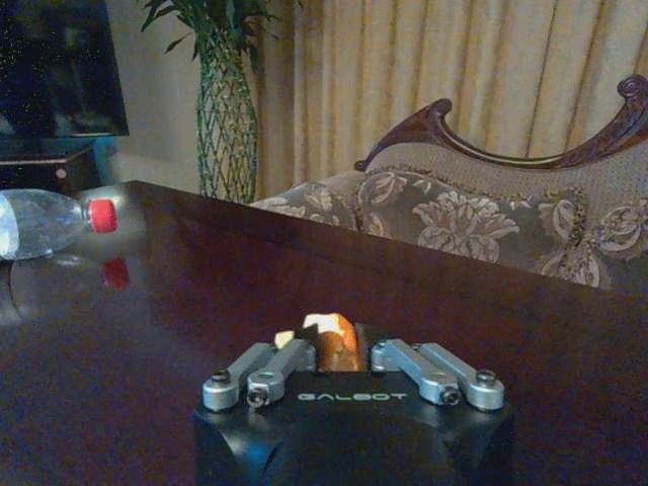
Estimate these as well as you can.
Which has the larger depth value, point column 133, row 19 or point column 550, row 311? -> Point column 133, row 19 lies farther out.
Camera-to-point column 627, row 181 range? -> I'd say 114.7 cm.
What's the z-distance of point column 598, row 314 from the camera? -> Close to 26.5 cm.
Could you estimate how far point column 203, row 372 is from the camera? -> Roughly 22.2 cm.
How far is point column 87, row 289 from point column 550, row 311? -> I'd say 34.4 cm.
